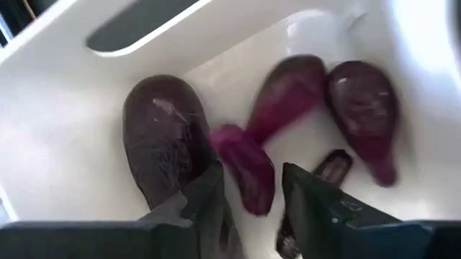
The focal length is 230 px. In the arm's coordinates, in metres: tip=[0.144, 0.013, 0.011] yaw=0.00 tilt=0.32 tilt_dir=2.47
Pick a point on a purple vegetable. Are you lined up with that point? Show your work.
Purple vegetable: at (243, 157)
Spot straight below the gripper: (254, 173)
Offset right in the picture ≈ -0.004 m
Offset up in the picture ≈ 0.008 m
Picture right, in the arm's axes = (cos(yaw), sin(yaw)) = (cos(0.00), sin(0.00)) = (1.000, 0.000)
Picture up, in the arm's axes = (-sin(yaw), cos(yaw)) = (0.000, 1.000)
Move = offset right · picture right + offset up · picture up = -0.004 · (1.000, 0.000) + 0.008 · (0.000, 1.000) = (-0.004, 0.008) m
Target = tip + move = (0.144, 0.013) + (-0.004, 0.008) = (0.140, 0.021) m
Length of the move = √((-0.004)² + 0.008²) = 0.009 m
Lined up (within 0.02 m)? 0.009 < 0.02, so yes
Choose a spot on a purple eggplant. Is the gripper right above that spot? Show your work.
Purple eggplant: at (298, 71)
Spot straight below the gripper: (254, 173)
Offset right in the picture ≈ 0.019 m
Offset up in the picture ≈ 0.046 m
Picture right, in the arm's axes = (cos(yaw), sin(yaw)) = (cos(0.00), sin(0.00)) = (1.000, 0.000)
Picture up, in the arm's axes = (-sin(yaw), cos(yaw)) = (0.000, 1.000)
Move = offset right · picture right + offset up · picture up = 0.019 · (1.000, 0.000) + 0.046 · (0.000, 1.000) = (0.019, 0.046) m
Target = tip + move = (0.144, 0.013) + (0.019, 0.046) = (0.163, 0.059) m
Length of the move = √(0.019² + 0.046²) = 0.050 m
Lined up (within 0.02 m)? 0.050 ≥ 0.02, so no
